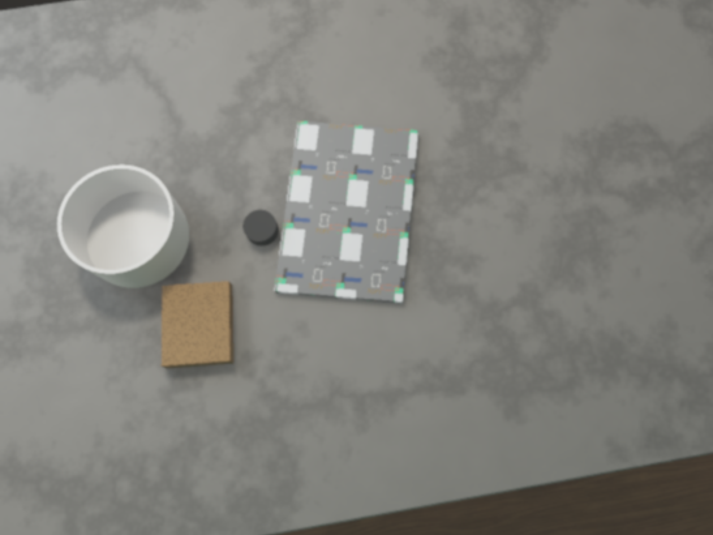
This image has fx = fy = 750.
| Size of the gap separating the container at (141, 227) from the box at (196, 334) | 15 mm |
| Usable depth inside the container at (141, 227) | 69 mm |
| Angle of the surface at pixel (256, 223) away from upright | 90° |
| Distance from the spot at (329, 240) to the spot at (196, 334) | 198 mm |
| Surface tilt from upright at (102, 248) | 90° |
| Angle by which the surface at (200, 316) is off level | 0° |
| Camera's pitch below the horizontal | 73° |
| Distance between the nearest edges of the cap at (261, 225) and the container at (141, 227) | 71 mm |
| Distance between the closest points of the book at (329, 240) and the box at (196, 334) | 53 mm |
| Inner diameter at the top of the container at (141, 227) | 128 mm |
